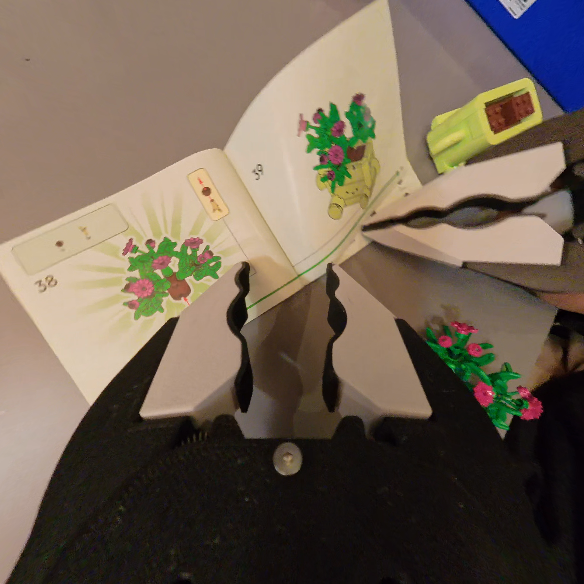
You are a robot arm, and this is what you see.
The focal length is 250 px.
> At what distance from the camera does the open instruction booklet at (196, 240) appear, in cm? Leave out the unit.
15.3
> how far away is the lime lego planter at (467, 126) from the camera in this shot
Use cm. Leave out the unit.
17.4
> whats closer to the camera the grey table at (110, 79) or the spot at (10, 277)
spot at (10, 277)
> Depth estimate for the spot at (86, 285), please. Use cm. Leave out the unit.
13.4
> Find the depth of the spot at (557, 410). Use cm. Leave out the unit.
24.2
